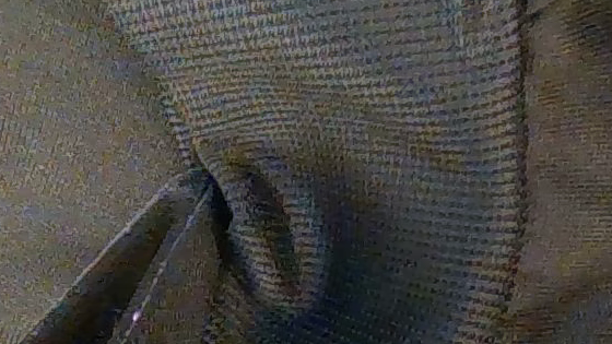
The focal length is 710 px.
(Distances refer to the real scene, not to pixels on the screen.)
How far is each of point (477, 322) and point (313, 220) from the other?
0.101 feet

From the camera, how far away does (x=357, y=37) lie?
0.10 m

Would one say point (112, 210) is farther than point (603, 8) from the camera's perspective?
Yes

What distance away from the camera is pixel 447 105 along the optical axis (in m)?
0.10

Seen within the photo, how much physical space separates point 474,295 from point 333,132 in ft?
0.10

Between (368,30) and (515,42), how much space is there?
0.02 meters

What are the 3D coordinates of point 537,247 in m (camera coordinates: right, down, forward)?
(0.038, 0.012, 0.110)

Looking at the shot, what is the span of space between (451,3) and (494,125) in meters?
0.02

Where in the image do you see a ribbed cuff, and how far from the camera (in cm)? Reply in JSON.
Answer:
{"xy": [375, 151], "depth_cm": 10.4}

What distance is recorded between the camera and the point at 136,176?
0.13 metres

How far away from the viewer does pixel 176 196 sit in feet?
0.36

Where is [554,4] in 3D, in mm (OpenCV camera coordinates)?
(35, -24, 96)

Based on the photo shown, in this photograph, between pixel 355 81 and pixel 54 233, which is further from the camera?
pixel 54 233

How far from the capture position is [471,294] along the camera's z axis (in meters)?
0.10

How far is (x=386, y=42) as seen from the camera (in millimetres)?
102

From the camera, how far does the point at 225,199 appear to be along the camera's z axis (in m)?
0.12

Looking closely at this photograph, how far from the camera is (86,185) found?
0.446 feet
